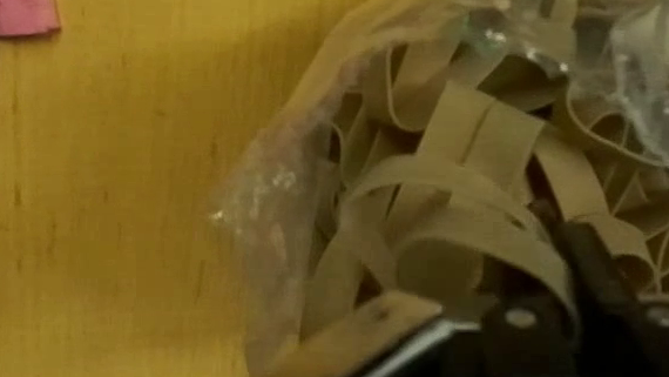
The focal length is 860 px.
please estimate depth for the spot at (587, 247)
Measure in m. 0.157 m
please estimate depth for the spot at (486, 145)
Measure in m. 0.204 m
please estimate depth for the spot at (0, 98)
Measure in m. 0.416 m
please estimate depth for the spot at (15, 370)
Measure in m. 0.466 m
please estimate depth for the spot at (58, 181)
Measure in m. 0.426 m
please estimate depth for the spot at (333, 367)
Measure in m. 0.115 m
